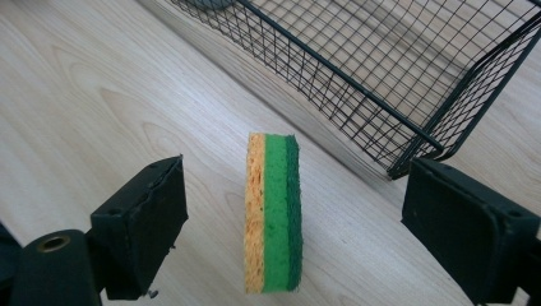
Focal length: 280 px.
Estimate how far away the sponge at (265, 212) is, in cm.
13.0
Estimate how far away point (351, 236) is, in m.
0.22
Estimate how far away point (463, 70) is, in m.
0.26
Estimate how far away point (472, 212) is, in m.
0.07
